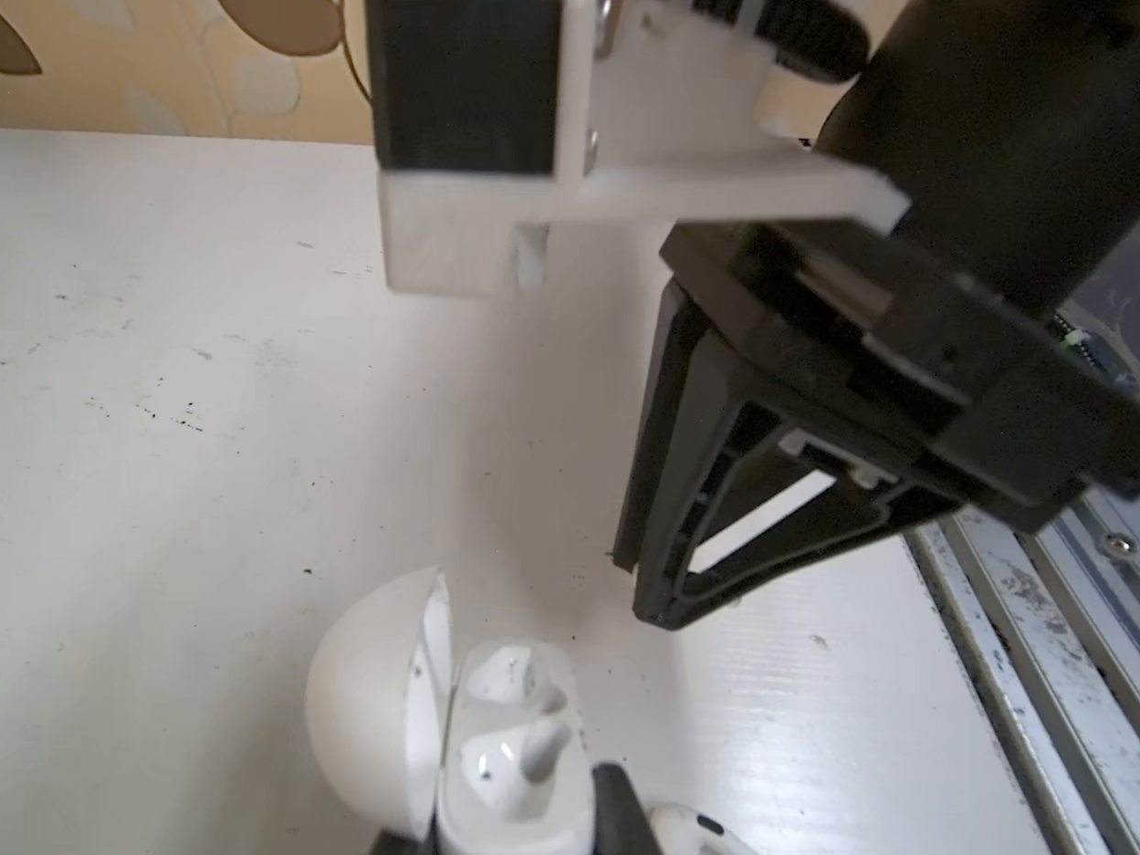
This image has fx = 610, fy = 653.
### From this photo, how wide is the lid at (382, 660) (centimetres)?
1.9 cm

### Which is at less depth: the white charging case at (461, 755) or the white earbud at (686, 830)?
the white charging case

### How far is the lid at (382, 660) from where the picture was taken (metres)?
0.083 m

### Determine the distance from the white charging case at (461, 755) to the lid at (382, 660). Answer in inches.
0.6 in

